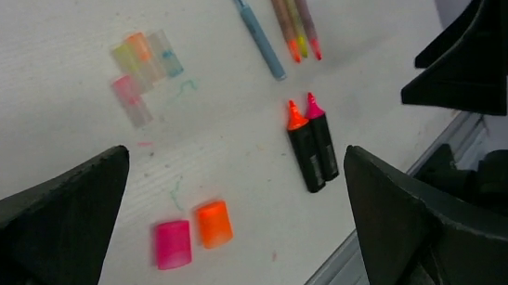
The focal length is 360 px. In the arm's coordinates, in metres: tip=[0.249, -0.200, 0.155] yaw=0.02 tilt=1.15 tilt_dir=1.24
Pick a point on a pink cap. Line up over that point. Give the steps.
Pink cap: at (173, 243)
Where the gripper would land: (122, 156)
Error right in the image ≈ 0.038 m
Error up in the image ≈ -0.064 m
Image right, in the arm's axes = (cos(yaw), sin(yaw)) = (cos(0.02), sin(0.02)) = (1.000, 0.020)
Image up, in the arm's axes = (-sin(yaw), cos(yaw)) = (-0.020, 1.000)
Move = error right × image right + error up × image up = 0.038 × (1.000, 0.020) + (-0.064) × (-0.020, 1.000) = (0.039, -0.063) m
Target = tip + move = (0.249, -0.200) + (0.039, -0.063) = (0.288, -0.263) m
Length of the move = √(0.039² + (-0.063)²) = 0.074 m
Lined up before the move (within 0.02 m)? 0.074 ≥ 0.02, so no
